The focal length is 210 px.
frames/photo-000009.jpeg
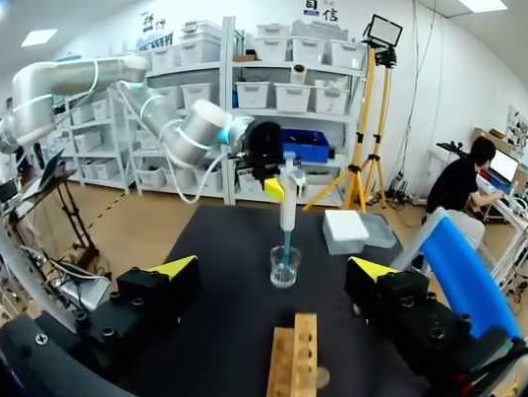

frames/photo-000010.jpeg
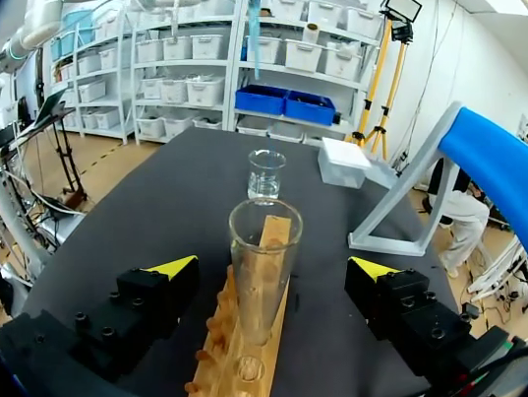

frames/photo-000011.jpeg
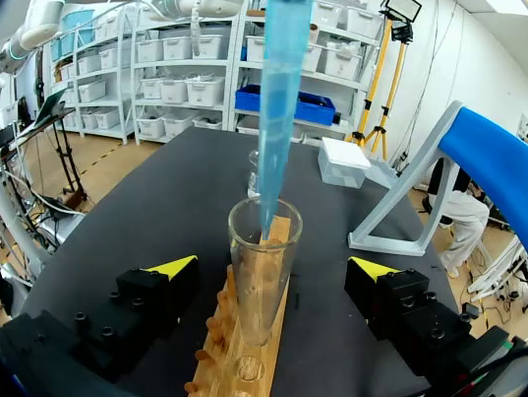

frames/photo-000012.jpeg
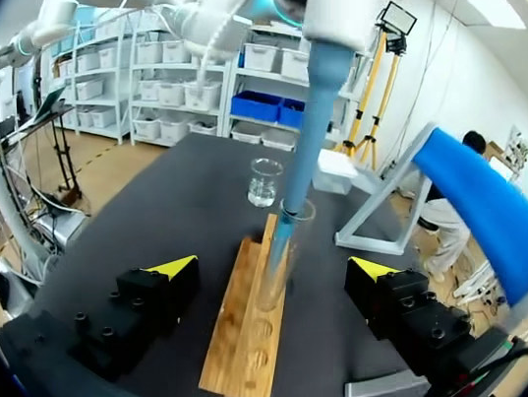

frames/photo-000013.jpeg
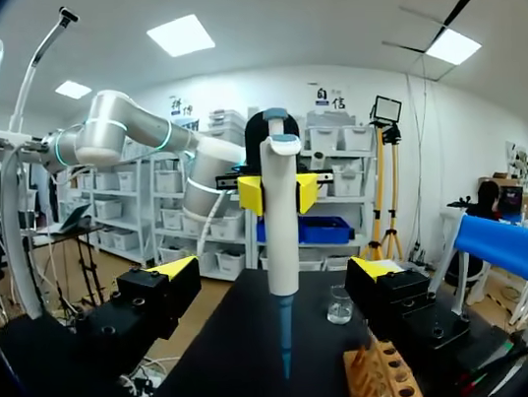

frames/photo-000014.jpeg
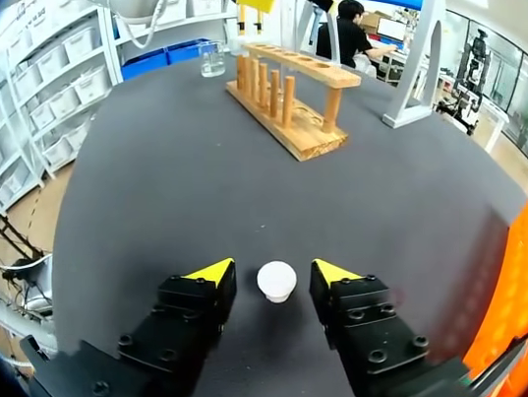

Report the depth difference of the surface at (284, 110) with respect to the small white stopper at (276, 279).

0.10 m

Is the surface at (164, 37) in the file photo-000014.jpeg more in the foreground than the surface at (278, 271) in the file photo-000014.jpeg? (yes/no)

no

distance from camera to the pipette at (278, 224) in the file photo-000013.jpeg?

0.14 m

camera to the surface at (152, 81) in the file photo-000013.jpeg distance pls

2.53 m

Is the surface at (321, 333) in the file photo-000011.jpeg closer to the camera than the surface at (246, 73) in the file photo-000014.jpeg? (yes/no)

yes

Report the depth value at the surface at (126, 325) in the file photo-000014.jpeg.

0.11 m

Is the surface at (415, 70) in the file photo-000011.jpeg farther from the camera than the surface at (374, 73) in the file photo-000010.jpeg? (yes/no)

yes

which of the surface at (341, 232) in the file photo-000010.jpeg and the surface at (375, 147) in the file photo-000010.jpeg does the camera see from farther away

the surface at (375, 147) in the file photo-000010.jpeg

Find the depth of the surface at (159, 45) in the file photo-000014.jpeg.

1.55 m

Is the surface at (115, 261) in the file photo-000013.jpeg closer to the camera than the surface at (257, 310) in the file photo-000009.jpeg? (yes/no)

no

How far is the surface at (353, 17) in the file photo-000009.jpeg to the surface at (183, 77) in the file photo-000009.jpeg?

2.02 m

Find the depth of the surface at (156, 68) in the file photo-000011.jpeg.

1.95 m

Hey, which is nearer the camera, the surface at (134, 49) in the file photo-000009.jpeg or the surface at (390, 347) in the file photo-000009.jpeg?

the surface at (390, 347) in the file photo-000009.jpeg

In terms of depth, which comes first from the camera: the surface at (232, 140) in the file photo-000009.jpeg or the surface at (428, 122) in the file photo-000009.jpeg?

the surface at (232, 140) in the file photo-000009.jpeg

